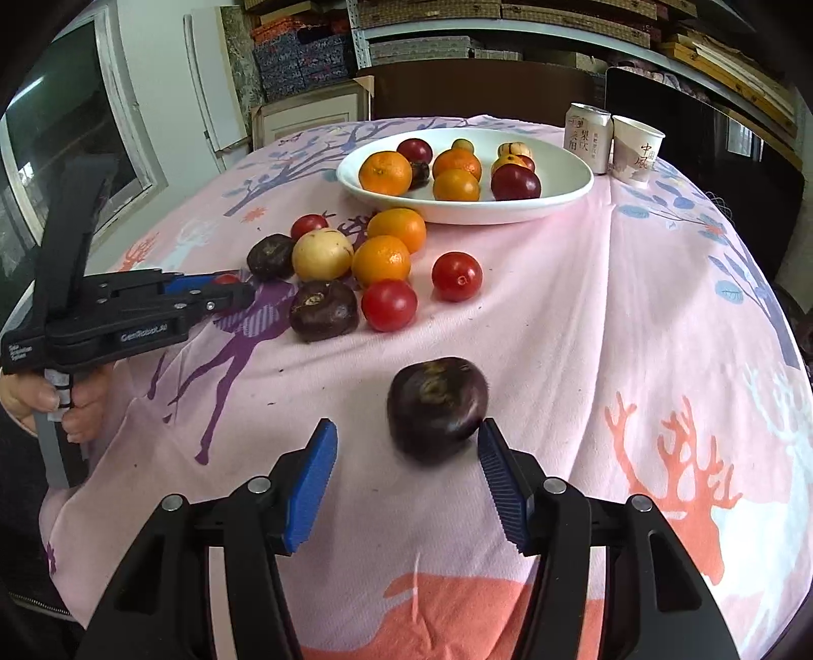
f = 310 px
In terms of distance to the camera, between the dark fruit and the tabletop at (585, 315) the larger belongs to the tabletop.
The actual distance between the tabletop and the dark fruit at (437, 406) is close to 4 in.
